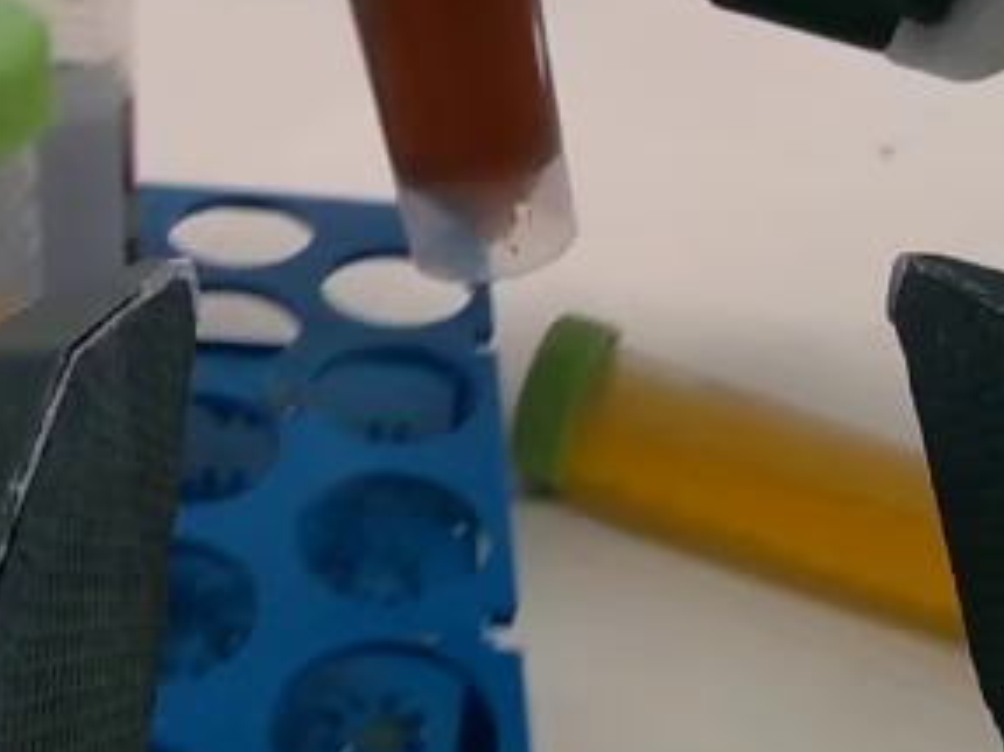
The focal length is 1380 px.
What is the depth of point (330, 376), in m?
0.232
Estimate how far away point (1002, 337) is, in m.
0.085
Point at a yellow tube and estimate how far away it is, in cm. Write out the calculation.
Location: (648, 445)
Opposite edges: (722, 561), (786, 406)
Span in pixels = sqrt((786 - 722)**2 + (561 - 406)**2) = 168 px
Actual span ~ 3.3 cm
Depth = focal length * actual span / span in pixels = 1380 * 3.3 / 168 = 27.1 cm
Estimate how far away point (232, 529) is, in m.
0.193
